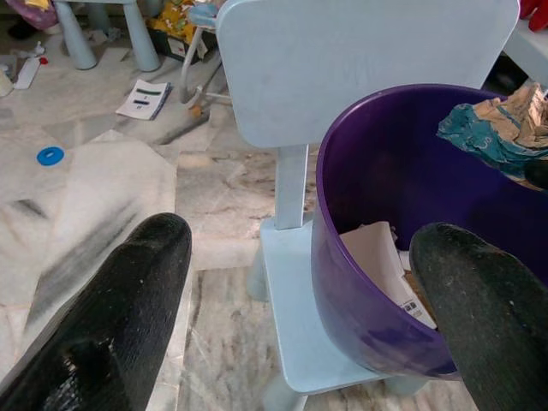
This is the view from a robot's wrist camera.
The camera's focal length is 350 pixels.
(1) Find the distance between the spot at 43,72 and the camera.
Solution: About 137.6 cm.
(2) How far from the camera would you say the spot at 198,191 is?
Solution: About 105.7 cm.
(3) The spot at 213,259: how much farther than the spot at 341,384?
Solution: About 44.6 cm.
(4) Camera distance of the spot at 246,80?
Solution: About 42.7 cm.
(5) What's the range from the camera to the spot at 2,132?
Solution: About 118.1 cm.
